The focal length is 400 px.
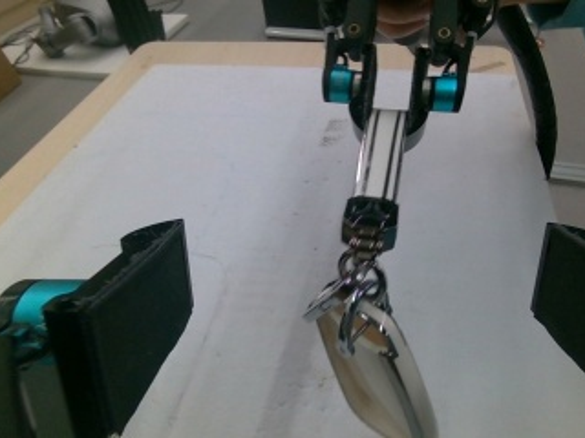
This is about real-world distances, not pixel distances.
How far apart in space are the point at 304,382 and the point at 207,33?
231.8 cm

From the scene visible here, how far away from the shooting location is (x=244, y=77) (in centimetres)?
53.7

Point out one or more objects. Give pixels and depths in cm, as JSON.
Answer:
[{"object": "silver key fob", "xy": [382, 384], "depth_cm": 13.1}]

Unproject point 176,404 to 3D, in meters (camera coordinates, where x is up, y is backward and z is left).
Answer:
(-0.119, -0.260, 0.074)

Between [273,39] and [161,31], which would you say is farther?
[273,39]

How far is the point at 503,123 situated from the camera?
0.414 meters

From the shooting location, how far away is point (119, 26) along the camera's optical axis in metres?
1.279

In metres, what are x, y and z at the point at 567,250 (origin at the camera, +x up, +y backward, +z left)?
(-0.007, -0.083, -0.061)

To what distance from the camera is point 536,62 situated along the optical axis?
0.934 feet

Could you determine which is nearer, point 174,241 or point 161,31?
point 174,241

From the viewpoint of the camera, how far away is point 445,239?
0.320 meters

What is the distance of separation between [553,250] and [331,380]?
197 mm

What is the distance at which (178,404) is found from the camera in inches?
10.22

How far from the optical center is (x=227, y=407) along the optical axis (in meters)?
0.254

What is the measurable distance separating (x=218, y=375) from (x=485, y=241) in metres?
0.229

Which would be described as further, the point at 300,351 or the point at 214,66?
the point at 214,66

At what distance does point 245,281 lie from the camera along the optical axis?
31.6 cm
